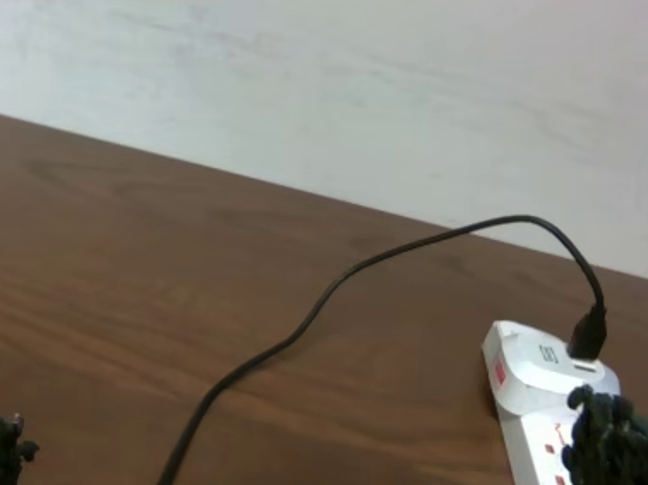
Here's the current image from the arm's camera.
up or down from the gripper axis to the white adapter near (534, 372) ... Down.
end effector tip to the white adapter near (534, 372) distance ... 0.279 m.
